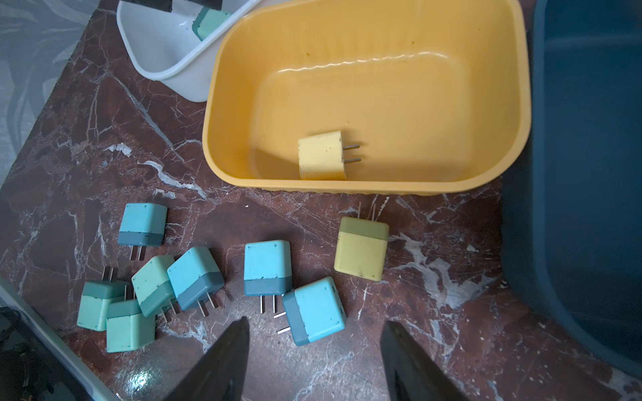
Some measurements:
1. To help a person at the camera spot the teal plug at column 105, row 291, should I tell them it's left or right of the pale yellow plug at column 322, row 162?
Left.
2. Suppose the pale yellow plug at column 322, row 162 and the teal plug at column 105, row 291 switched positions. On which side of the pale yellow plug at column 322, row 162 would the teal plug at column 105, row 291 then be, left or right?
Right.
